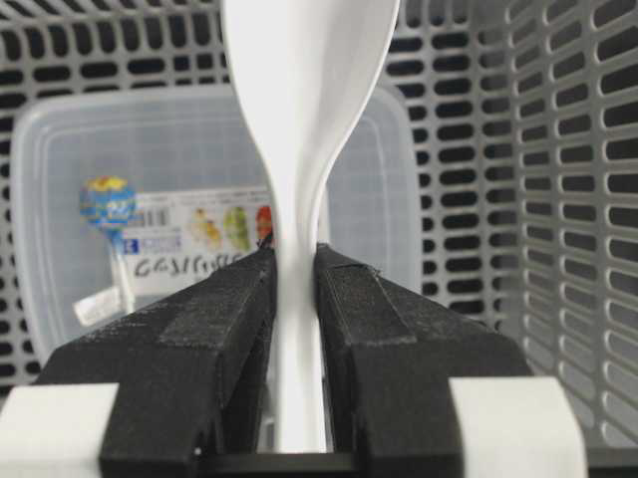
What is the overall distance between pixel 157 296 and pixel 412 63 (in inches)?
8.45

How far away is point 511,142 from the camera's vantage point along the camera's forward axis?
0.39m

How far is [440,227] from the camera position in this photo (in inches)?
16.18

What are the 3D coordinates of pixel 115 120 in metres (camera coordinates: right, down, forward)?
(-0.098, -0.058, 0.324)

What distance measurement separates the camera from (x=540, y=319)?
383mm

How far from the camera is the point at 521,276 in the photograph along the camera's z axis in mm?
395

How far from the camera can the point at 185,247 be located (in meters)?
0.33

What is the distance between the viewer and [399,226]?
1.103ft

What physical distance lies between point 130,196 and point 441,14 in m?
0.23

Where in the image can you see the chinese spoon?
(304,91)

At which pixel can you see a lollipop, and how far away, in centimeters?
[109,204], 30.2 centimeters

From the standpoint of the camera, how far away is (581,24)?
0.998 feet

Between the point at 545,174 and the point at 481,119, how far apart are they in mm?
62

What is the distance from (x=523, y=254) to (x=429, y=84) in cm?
12.2

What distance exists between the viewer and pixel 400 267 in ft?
1.10

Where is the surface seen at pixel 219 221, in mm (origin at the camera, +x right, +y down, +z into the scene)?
(-45, -7, 329)

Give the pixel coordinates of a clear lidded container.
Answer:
(188,148)
